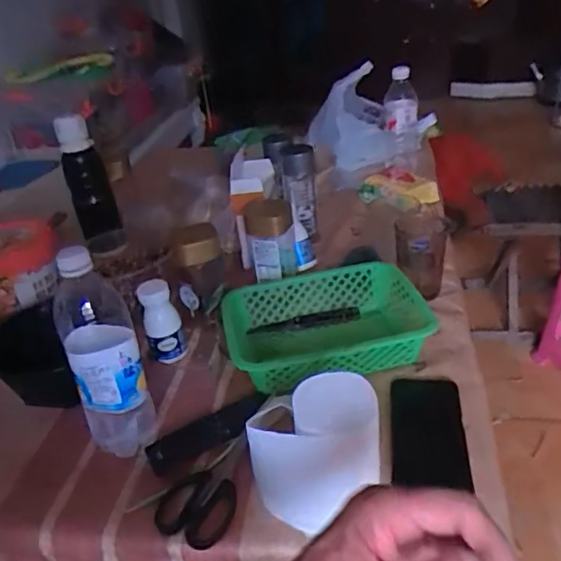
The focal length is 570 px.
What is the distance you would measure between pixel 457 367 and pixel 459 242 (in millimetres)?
1050

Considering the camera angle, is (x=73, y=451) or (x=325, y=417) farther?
(x=73, y=451)

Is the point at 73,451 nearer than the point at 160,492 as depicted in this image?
No

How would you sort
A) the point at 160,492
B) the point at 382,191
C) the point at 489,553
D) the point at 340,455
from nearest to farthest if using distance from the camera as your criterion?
the point at 489,553 → the point at 340,455 → the point at 160,492 → the point at 382,191

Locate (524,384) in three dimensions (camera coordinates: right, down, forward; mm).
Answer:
(516, 220, 1200)

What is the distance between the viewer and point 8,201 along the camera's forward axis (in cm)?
117.6

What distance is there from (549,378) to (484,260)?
0.562 metres

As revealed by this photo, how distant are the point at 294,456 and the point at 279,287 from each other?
340 millimetres

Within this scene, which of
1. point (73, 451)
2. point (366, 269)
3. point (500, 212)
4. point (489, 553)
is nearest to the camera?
point (489, 553)

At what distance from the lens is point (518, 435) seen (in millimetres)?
1112

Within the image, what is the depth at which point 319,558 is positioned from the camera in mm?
286

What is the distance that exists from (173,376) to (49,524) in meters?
0.213

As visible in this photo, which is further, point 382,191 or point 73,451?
point 382,191

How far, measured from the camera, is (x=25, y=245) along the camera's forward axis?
823 millimetres

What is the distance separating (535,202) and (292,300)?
86.8 cm

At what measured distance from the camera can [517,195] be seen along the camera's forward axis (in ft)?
4.513

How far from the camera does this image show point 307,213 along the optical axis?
3.072ft

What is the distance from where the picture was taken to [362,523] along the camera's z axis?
0.287 m

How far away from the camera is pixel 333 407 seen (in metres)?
0.479

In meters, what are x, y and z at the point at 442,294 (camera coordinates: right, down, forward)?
(0.238, 0.020, 0.832)

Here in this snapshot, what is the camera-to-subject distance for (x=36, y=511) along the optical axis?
581mm

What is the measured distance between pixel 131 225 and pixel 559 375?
0.929m

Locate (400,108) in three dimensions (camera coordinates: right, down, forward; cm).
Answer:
(24.1, -34.6, 114.3)
